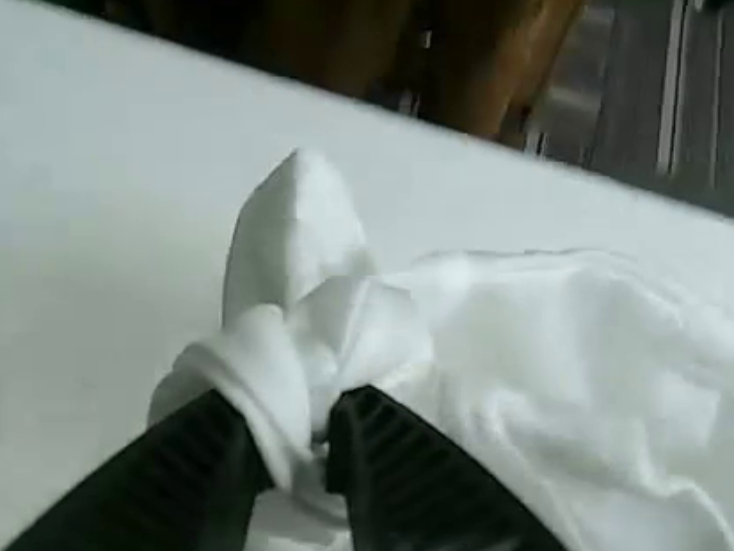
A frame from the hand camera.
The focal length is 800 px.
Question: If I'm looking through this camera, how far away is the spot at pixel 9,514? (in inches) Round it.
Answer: 14 inches

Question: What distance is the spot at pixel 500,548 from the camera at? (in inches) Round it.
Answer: 4 inches

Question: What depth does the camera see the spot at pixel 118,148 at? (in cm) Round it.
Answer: 46 centimeters

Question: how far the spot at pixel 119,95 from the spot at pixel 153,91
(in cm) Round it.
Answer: 2 centimeters

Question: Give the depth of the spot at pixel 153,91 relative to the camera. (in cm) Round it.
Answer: 49 centimeters

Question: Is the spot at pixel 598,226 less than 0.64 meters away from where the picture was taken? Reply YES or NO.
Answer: YES

